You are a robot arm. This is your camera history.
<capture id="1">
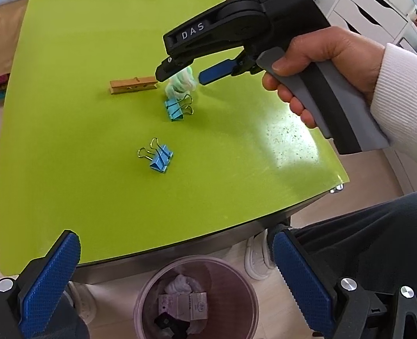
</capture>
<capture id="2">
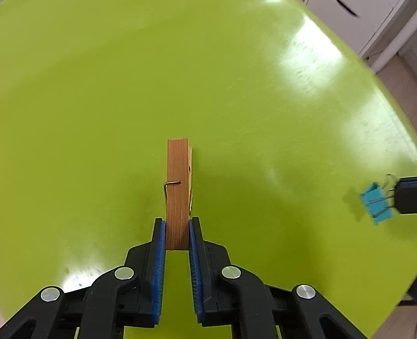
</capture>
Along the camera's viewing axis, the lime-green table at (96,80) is 166 millimetres out.
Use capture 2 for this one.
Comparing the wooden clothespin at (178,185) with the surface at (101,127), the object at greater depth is the surface at (101,127).
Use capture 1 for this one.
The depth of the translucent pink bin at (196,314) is 473 millimetres.
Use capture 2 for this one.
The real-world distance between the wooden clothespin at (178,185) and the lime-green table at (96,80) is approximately 115 millimetres.
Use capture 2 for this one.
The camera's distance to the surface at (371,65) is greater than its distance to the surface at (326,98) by 603 millimetres.
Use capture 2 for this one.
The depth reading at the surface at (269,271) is 143 millimetres.
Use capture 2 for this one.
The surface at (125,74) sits 171 millimetres from the camera.
